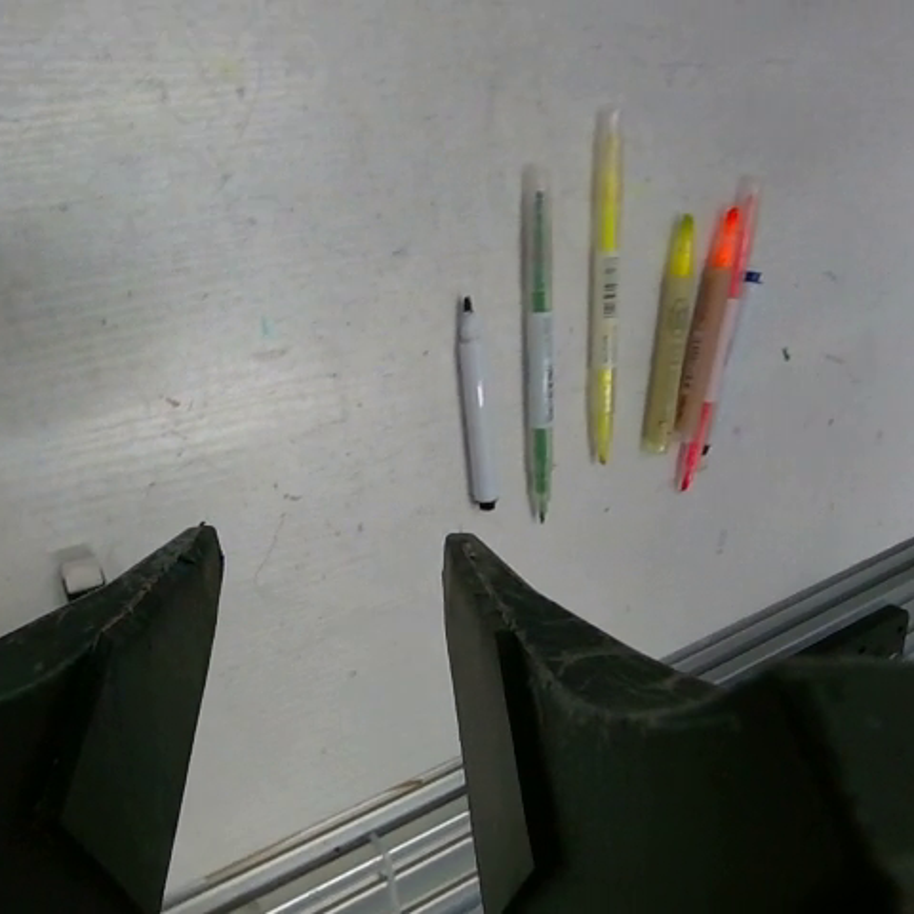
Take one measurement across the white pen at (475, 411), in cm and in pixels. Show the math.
Real size: about 8.8 cm
Edges: (463, 300), (486, 510)
Size in the image = sqrt((486 - 463)^2 + (510 - 300)^2) = 211 px
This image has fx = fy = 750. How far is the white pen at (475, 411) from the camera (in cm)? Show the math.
Distance from the camera = focal length * real size / size in the image = 750 * 8.8 / 211 = 31.3 cm
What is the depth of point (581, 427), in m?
0.332
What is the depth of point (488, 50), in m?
0.261
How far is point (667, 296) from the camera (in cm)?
32.8
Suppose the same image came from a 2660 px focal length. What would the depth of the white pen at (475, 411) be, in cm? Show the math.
Distance from the camera = focal length * real size / size in the image = 2660 * 8.8 / 211 = 110.9 cm
